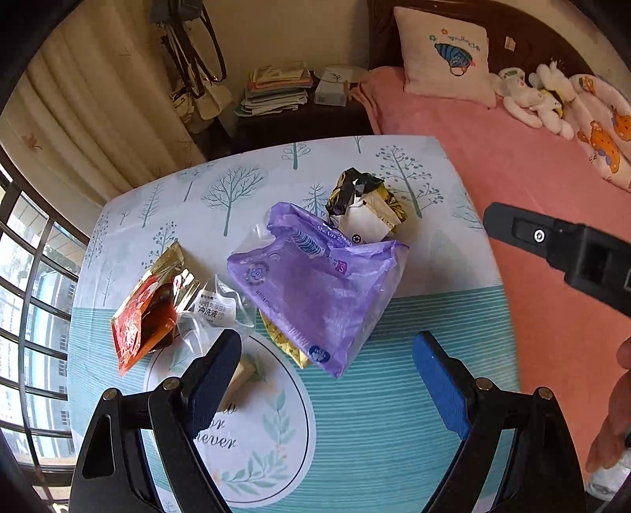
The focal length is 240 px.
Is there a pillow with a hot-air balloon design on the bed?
Yes, a pale pillow on the bed has a hot-air balloon design.
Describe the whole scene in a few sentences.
Several crumpled, shiny wrappers, including a purple one, lie on a cloth-covered table with black gripper parts in the foreground. Behind it is a bed with pink bedding, a pillow and soft toys, next to a dark nightstand holding a stack of books or papers. A curtain and a window with bars are on the left.
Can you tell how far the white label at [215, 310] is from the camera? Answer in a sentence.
The camera is separated from the white label at [215, 310] by 8.0 inches.
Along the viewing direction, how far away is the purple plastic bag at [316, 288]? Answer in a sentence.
The depth of the purple plastic bag at [316, 288] is 6.9 inches.
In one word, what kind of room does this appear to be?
Bedroom
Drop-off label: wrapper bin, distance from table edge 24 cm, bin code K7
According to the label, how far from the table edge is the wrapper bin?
The label says the wrapper bin is 24 cm from the table edge.
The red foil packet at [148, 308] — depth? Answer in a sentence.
Looking through the camera, the red foil packet at [148, 308] is about 8.1 inches away.
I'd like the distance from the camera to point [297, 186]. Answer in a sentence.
The estimated depth of point [297, 186] from the camera is 11.7 inches.
